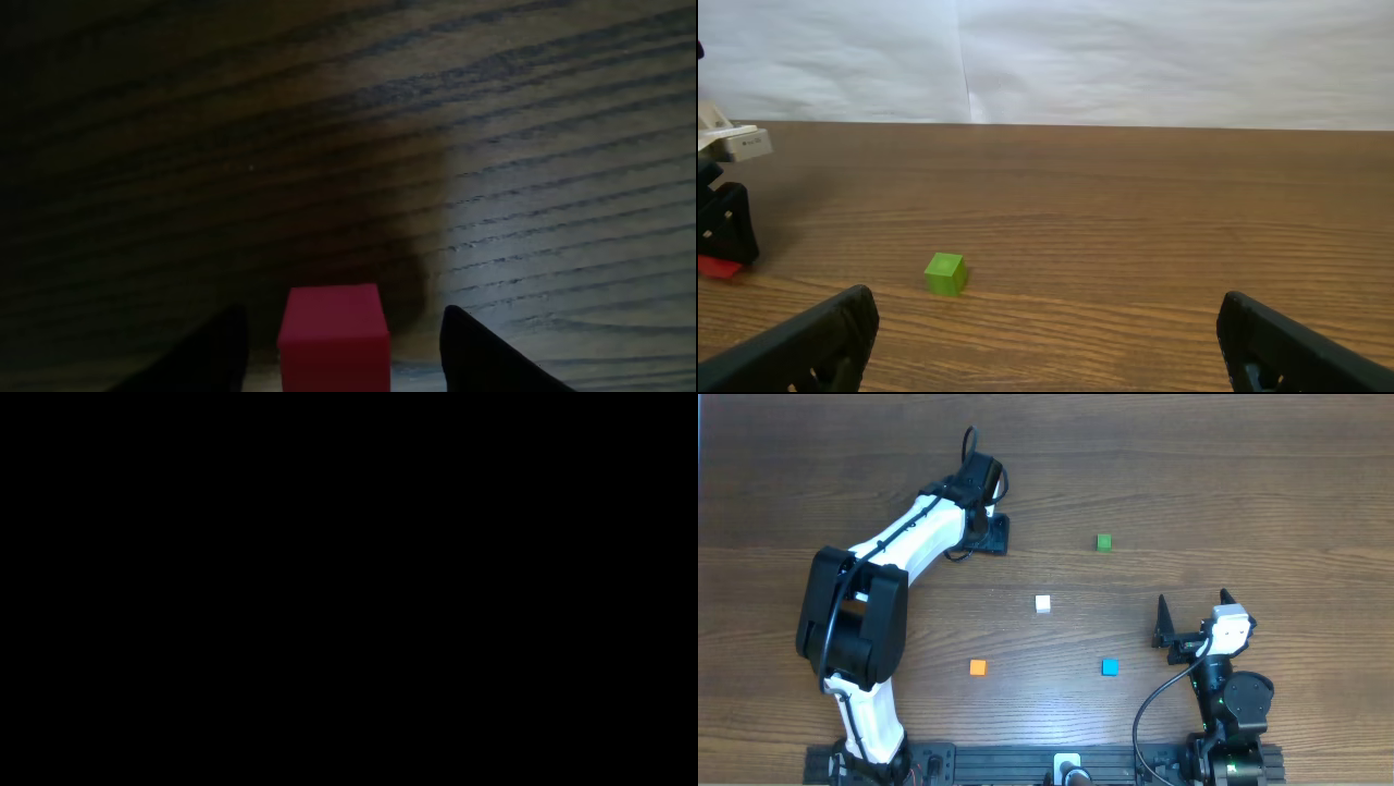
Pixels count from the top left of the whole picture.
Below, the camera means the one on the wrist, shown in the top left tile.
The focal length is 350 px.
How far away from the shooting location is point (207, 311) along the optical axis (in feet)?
0.345

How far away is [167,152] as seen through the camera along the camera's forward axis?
9.5cm

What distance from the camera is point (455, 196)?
99mm

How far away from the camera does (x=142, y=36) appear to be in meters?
0.089

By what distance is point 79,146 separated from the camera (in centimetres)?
9.4

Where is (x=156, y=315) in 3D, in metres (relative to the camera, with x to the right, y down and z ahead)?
(-0.055, 0.035, 0.105)

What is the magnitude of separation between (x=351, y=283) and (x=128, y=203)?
0.067m

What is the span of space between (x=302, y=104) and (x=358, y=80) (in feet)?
0.052

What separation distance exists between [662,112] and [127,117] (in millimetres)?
144

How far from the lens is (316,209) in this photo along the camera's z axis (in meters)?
0.099

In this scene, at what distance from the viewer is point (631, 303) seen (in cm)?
10.8

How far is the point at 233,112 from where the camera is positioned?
3.66 inches

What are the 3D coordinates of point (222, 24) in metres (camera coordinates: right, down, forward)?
(-0.030, -0.043, 0.088)

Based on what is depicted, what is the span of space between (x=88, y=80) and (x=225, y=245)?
0.183ft

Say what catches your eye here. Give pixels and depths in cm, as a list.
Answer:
- red cube (334, 338): 7.6 cm
